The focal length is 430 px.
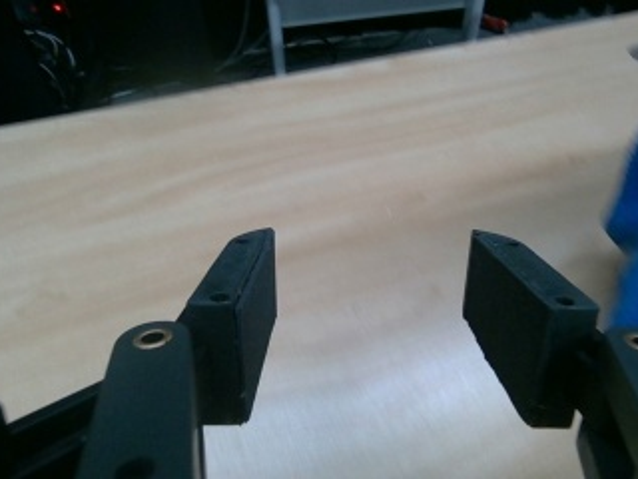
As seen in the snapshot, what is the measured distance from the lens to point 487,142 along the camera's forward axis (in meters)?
0.280

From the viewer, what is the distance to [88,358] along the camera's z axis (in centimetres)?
18.5

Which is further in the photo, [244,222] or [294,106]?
[294,106]

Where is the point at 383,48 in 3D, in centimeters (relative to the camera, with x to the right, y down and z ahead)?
(28.6, -83.6, 188.9)

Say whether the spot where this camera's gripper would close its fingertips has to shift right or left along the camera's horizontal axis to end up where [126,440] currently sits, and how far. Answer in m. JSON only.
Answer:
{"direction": "left", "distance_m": 0.035}

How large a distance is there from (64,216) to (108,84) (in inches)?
65.65

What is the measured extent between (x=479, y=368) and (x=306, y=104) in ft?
0.742

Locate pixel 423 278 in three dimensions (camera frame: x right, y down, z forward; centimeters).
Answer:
(5.0, 1.9, 20.5)

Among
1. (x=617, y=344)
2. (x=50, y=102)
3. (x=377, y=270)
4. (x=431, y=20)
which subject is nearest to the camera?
(x=617, y=344)

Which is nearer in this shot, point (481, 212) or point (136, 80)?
point (481, 212)

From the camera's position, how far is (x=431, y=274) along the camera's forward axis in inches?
8.13

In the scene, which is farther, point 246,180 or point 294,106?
point 294,106

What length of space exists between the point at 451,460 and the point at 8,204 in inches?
10.60

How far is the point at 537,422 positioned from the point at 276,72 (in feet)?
5.211

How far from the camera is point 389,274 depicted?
20.8cm

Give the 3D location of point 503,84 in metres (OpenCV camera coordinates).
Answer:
(0.144, -0.120, 0.332)

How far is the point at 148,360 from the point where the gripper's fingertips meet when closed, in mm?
63

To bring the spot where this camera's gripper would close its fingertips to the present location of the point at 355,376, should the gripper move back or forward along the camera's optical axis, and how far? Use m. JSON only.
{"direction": "forward", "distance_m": 0.060}

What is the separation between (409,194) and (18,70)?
123.7 cm

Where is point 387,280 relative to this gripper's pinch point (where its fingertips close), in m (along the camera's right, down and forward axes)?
(0.020, 0.012, 0.092)

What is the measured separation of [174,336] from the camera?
0.226 ft

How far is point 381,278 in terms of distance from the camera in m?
0.206

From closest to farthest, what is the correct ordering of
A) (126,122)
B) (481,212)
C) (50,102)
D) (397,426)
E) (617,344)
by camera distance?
(617,344) → (397,426) → (481,212) → (126,122) → (50,102)

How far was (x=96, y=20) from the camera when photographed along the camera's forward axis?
1553 millimetres

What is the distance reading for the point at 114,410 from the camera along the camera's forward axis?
5.5cm

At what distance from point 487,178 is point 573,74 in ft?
0.542

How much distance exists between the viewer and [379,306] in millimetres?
195
